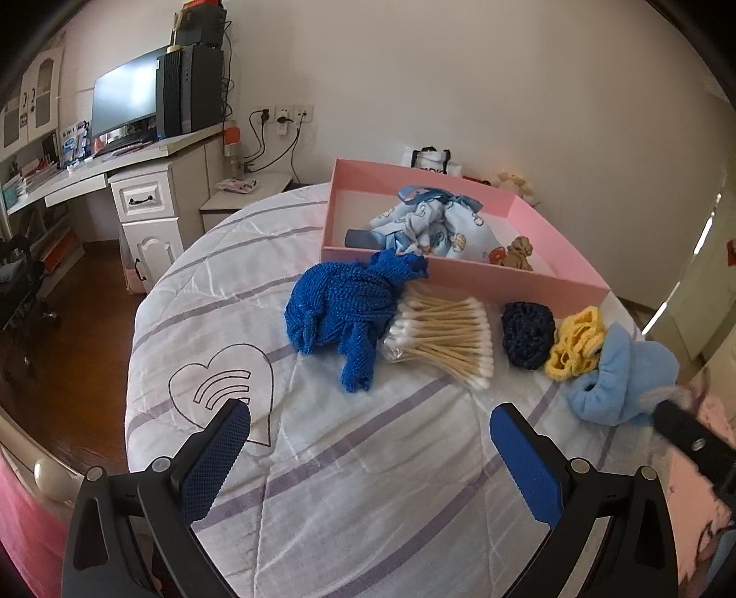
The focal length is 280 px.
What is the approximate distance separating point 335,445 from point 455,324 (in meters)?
0.108

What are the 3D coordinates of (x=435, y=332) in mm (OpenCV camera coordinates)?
(40, 6, 180)

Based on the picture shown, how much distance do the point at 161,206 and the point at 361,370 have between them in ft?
3.920

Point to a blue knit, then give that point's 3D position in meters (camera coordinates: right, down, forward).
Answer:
[341, 308], at (-0.017, -0.008, 0.165)

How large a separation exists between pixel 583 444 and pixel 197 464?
0.748ft

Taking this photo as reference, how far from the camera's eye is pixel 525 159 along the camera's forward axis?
1.281 m

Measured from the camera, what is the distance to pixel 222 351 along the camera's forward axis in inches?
6.79

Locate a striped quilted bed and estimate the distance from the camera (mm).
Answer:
(368, 483), 131 mm

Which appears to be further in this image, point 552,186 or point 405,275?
point 552,186

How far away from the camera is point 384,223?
251 millimetres

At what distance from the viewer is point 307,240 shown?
27.5 cm

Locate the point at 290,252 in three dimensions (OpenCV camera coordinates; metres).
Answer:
(-0.075, -0.065, 0.257)

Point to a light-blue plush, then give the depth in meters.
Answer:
(616,382), 0.142 meters

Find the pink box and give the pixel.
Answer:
(464, 271)

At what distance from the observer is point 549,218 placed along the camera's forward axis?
1.536m

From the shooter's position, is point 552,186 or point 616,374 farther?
point 552,186

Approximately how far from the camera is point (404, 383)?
0.177m

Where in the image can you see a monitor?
(125,96)

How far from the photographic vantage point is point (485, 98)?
41.66 inches

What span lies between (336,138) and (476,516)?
60.37 inches

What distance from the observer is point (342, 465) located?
0.136 m

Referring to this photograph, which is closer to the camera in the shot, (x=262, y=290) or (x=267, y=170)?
(x=262, y=290)
